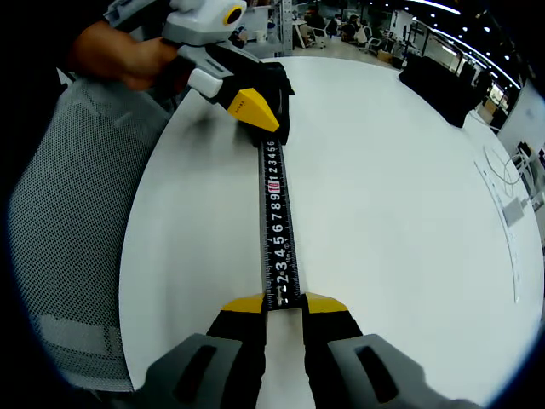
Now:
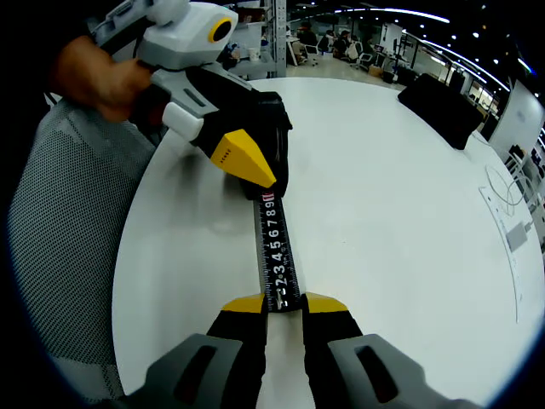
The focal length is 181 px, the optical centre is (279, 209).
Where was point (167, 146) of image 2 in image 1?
[181, 114]
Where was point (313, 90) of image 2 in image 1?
[317, 68]
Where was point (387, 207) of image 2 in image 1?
[379, 162]
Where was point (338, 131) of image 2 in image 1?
[338, 101]
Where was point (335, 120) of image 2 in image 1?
[336, 93]
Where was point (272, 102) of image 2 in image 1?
[275, 69]
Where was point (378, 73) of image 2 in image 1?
[387, 58]
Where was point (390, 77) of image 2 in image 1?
[399, 62]
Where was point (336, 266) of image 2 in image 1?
[331, 204]
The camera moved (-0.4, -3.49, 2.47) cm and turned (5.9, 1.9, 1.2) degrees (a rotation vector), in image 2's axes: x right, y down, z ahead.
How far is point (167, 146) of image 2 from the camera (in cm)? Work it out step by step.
Same point in image 1: (181, 114)
Lens distortion: too large to triangulate
Depth by eye ≈ 24.0 cm
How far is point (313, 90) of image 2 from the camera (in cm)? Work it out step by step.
Same point in image 1: (317, 68)
Lens distortion: too large to triangulate
Depth by eye ≈ 33.9 cm
